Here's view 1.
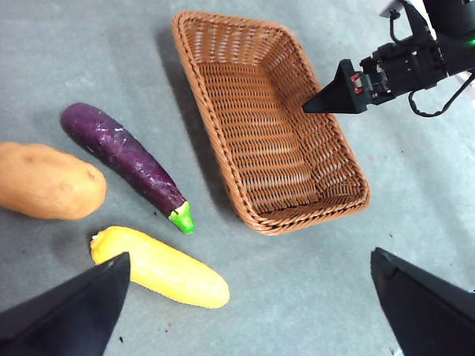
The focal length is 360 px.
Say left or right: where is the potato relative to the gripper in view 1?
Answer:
left
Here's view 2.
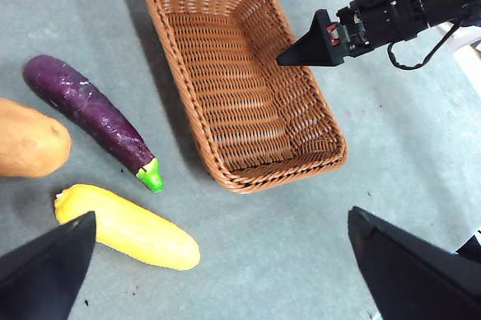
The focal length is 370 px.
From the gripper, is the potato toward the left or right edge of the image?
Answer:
left
